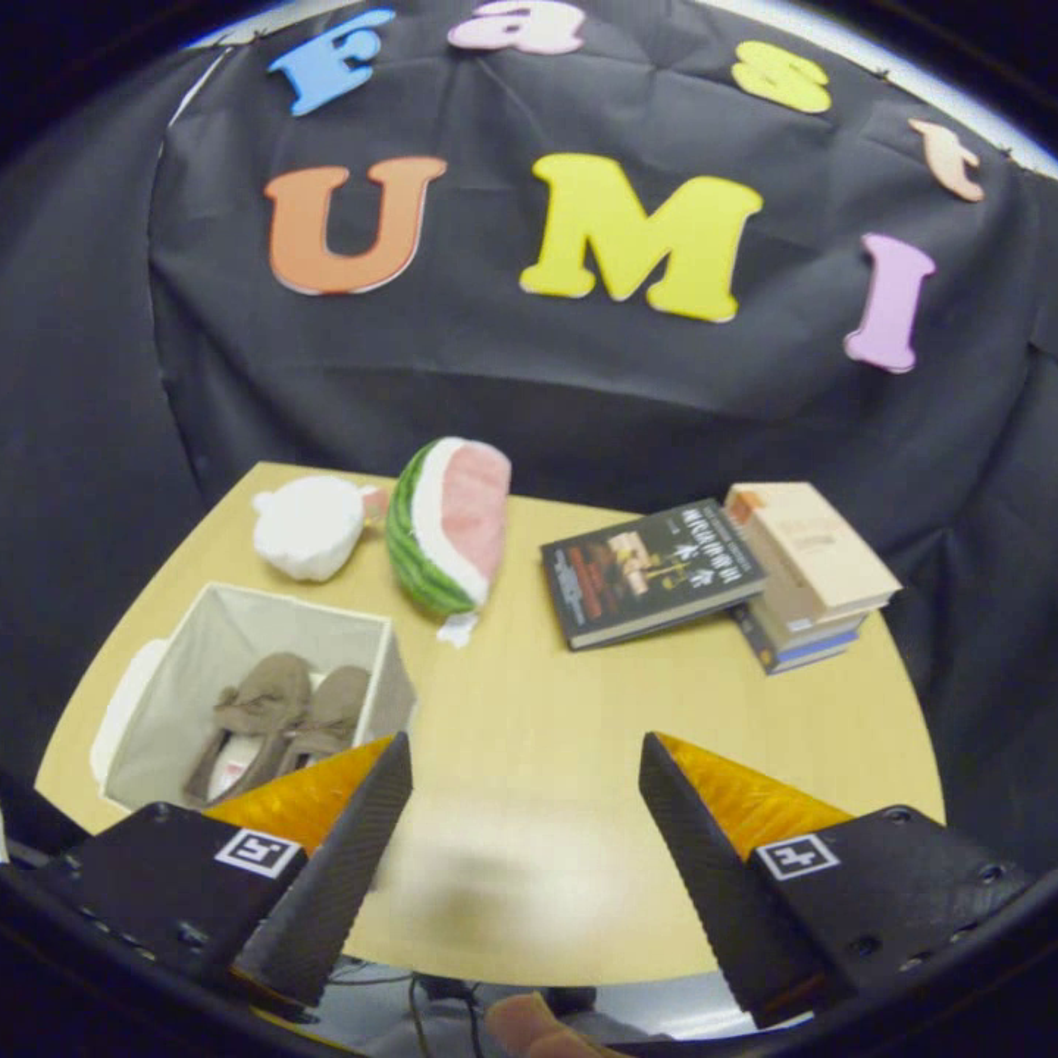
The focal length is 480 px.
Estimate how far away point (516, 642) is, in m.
0.57
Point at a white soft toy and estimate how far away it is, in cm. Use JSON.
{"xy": [312, 516], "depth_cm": 56.2}
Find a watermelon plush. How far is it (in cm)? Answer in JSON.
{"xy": [454, 479], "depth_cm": 60.5}
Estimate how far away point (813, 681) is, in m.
0.54
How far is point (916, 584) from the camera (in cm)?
89.2
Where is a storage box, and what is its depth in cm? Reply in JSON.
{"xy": [240, 626], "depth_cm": 40.3}
